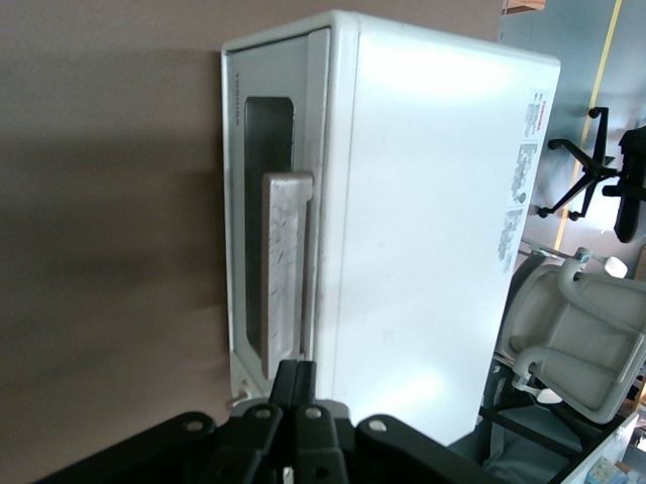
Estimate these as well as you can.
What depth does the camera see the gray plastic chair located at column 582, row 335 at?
49.9 inches
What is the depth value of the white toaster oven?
9.0 inches
